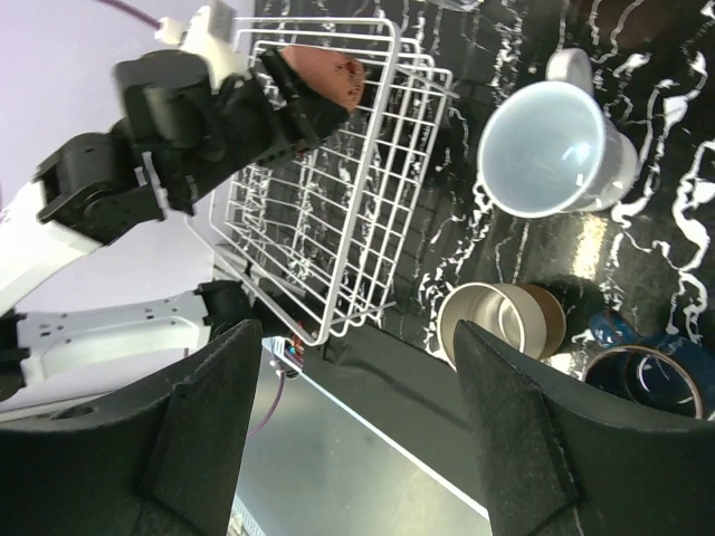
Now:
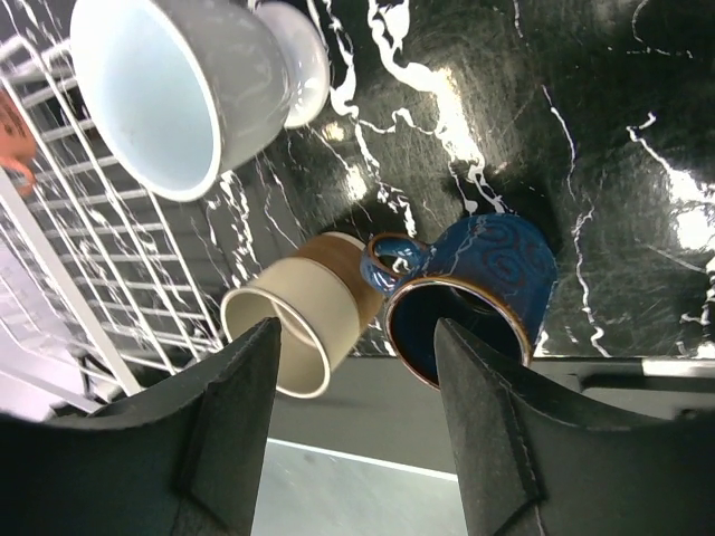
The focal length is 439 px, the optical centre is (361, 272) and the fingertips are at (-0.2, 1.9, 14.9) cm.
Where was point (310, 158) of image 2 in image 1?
[565, 233]
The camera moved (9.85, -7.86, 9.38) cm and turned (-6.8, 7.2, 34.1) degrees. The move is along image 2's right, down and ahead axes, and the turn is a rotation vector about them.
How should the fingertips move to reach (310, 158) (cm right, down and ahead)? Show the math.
Match in image 1: (565, 233)
Lens distortion: small
Corrected for the turn = (565, 233) rotated by (6.8, -7.2, -34.1) degrees = (439, 94)
Shift in x = 439 - 310 = 129 px
Pixels from centre = 439 - 361 = 78 px
Depth = (focal length × move right - pixels from centre × move ahead) / shift = (439 × 9.85 - 78 × 9.38) / 129 = (4324.15 - 731.64) / 129 = 3592.51 / 129 = 27.8 cm
Right of the camera = (x - centre x) × depth / focal length = (310 - 361) × 27.8 / 439 = -3.2 cm
Down from the camera = (y - centre y) × depth / focal length = (158 - 272) × 27.8 / 439 = -7.2 cm
From the fingertips = (right, down, depth) - fingertips = (-3.2, -7.2, 27.8) - (-0.2, 1.9, 14.9) = (-3.0, -9.1, 12.9) cm
Between the fingers? no
